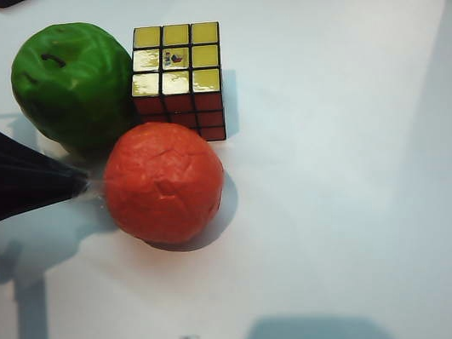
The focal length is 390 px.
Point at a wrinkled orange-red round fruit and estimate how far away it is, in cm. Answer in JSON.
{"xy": [163, 172], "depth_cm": 20.4}
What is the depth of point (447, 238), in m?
0.252
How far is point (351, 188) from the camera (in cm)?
26.9
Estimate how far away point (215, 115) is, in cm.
25.9
